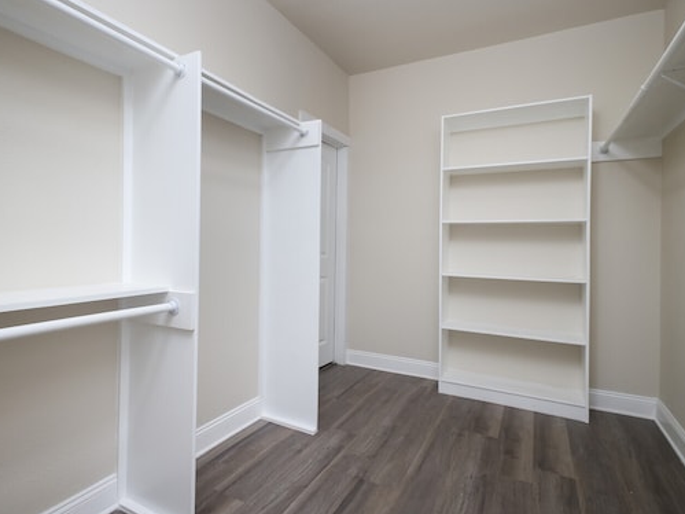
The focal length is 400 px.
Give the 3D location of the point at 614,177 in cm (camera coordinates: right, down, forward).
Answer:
(182, -54, 284)

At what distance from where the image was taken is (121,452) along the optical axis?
1.63 metres

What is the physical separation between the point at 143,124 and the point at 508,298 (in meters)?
2.69

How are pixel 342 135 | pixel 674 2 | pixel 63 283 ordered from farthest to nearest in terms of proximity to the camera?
pixel 342 135, pixel 674 2, pixel 63 283

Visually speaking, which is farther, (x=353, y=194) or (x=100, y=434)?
(x=353, y=194)

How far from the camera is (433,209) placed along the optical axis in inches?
131

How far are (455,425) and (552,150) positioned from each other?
78.9 inches

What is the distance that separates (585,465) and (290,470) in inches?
59.3

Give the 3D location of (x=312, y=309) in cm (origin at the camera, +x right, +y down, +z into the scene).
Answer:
(-18, 30, 232)

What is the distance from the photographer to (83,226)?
1.45 meters

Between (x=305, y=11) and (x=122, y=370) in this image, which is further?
(x=305, y=11)

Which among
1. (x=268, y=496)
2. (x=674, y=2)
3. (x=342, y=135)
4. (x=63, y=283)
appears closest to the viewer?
(x=63, y=283)

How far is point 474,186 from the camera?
3.15 m

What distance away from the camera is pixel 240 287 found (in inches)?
92.5

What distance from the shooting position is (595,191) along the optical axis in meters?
2.89

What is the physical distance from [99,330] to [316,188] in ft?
4.32

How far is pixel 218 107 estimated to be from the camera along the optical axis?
6.68 feet

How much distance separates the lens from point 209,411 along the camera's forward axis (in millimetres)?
2138

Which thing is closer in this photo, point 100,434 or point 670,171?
point 100,434

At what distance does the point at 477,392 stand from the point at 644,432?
937 millimetres

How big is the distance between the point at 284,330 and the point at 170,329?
100 cm

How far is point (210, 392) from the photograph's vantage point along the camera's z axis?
84.6 inches

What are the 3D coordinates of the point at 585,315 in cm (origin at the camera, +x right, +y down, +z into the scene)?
(153, 37, 268)
